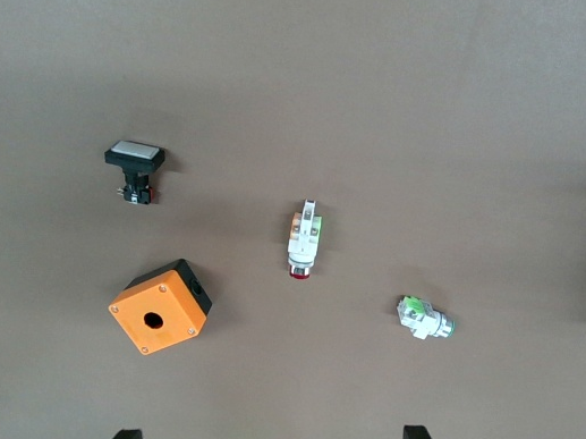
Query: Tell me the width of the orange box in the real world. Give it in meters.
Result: 0.096
